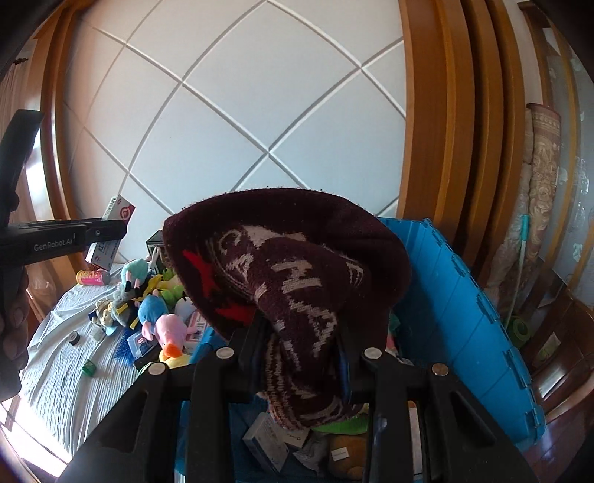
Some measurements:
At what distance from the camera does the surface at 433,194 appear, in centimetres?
The depth is 61.3 cm.
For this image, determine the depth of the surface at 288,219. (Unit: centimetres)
Depth: 14.5 cm.
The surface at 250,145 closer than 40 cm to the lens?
no
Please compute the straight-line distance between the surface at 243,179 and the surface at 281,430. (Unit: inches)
Just about 28.5 in.
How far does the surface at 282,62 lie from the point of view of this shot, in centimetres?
Close to 52.9 cm.
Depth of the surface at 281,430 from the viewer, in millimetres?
Estimated at 343 mm.
